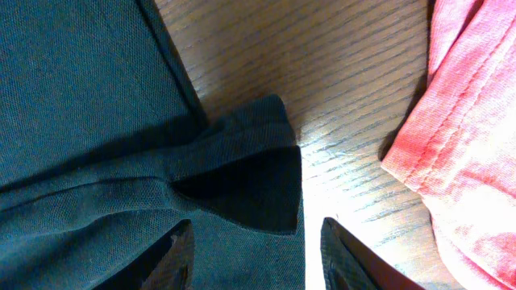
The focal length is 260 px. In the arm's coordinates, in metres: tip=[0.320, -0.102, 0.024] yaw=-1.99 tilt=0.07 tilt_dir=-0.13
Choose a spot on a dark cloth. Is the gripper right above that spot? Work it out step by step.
Dark cloth: pixel (118, 166)
Spot straight below the gripper: (257, 189)
Offset right in the picture ≈ -0.063 m
Offset up in the picture ≈ 0.014 m
Picture right, in the arm's axes = (cos(yaw), sin(yaw)) = (cos(-1.99), sin(-1.99)) = (-0.407, -0.913)
Picture up, in the arm's axes = (-sin(yaw), cos(yaw)) = (0.913, -0.407)
Move = offset right × picture right + offset up × picture up = -0.063 × (-0.407, -0.913) + 0.014 × (0.913, -0.407) = (0.038, 0.052) m
New position = tip + move = (0.320, -0.102) + (0.038, 0.052) = (0.358, -0.050) m
Length of the move = √(0.038² + 0.052²) = 0.064 m
Lined up (within 0.02 m)? 0.064 ≥ 0.02, so no
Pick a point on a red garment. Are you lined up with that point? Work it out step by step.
Red garment: pixel (450, 158)
Spot straight below the gripper: (257, 189)
Offset right in the picture ≈ 0.081 m
Offset up in the picture ≈ 0.023 m
Picture right, in the arm's axes = (cos(yaw), sin(yaw)) = (cos(-1.99), sin(-1.99)) = (-0.407, -0.913)
Picture up, in the arm's axes = (-sin(yaw), cos(yaw)) = (0.913, -0.407)
Move = offset right × picture right + offset up × picture up = 0.081 × (-0.407, -0.913) + 0.023 × (0.913, -0.407) = (-0.012, -0.083) m
New position = tip + move = (0.320, -0.102) + (-0.012, -0.083) = (0.308, -0.185) m
Length of the move = √((-0.012)² + (-0.083)²) = 0.084 m
Lined up (within 0.02 m)? 0.084 ≥ 0.02, so no
